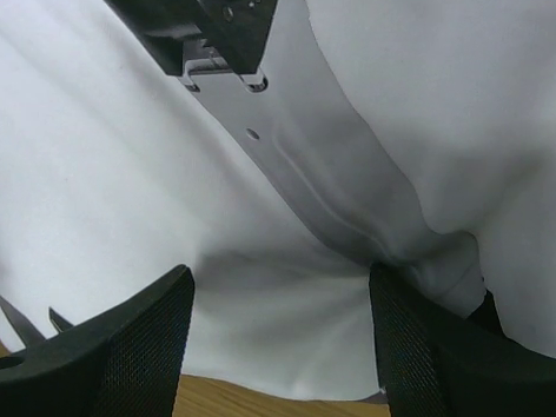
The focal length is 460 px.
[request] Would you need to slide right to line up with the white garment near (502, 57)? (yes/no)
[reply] Yes
